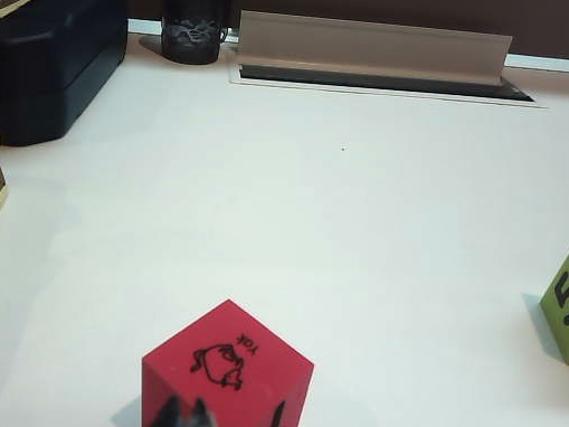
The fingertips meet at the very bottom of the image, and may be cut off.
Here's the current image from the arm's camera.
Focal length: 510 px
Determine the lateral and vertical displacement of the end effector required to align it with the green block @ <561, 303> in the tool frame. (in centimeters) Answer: right by 20.2 cm / down by 11.4 cm
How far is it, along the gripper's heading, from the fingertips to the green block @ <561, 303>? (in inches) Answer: 7.0 in
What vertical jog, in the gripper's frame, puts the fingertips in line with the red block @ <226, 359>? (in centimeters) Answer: down by 7.0 cm
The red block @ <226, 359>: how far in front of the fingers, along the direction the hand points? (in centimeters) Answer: 8.5 cm
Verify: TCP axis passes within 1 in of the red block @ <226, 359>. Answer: no
